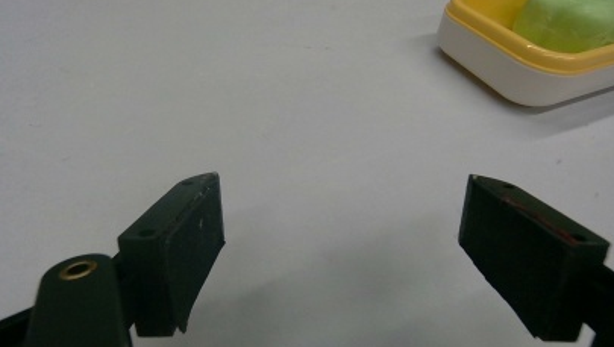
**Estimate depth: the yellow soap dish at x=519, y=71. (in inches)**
10.1 in.

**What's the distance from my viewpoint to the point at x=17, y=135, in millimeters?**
175 mm.

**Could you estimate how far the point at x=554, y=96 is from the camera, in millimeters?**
258 mm.

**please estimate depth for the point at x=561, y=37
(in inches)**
11.1 in.

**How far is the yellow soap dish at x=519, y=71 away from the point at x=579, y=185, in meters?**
0.097 m.

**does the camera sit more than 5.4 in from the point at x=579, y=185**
Yes.

